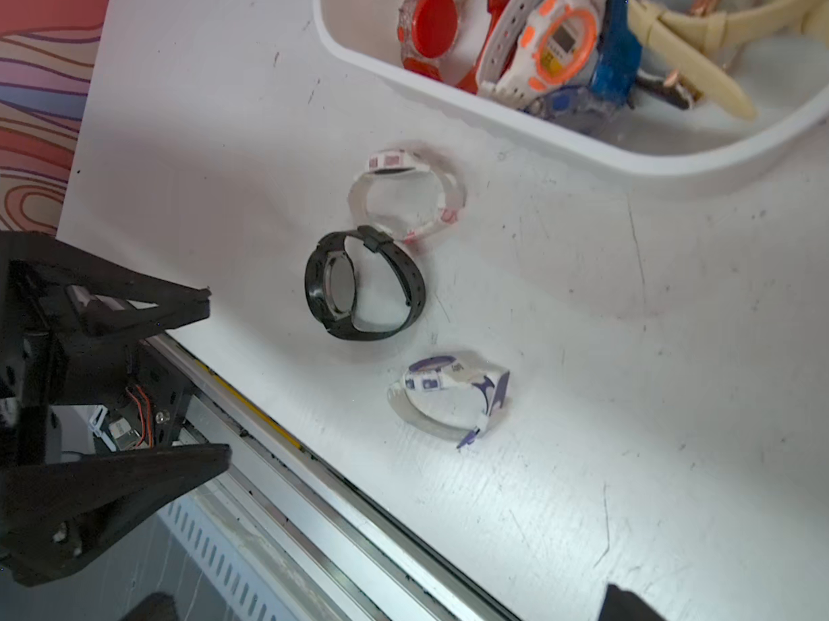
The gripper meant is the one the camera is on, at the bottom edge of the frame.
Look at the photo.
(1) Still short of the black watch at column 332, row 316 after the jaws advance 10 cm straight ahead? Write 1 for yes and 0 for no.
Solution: 1
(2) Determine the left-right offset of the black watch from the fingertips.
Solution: My estimate is 4.3 cm left.
